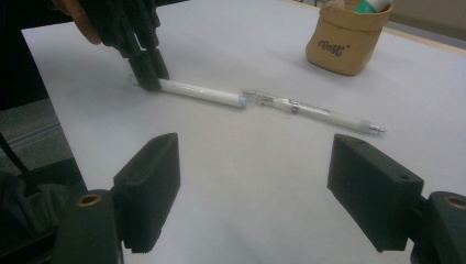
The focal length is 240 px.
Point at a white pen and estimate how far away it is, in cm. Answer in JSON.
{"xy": [266, 99], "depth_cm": 26.0}
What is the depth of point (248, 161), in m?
0.21
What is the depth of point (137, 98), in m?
0.27
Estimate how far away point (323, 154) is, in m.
0.21
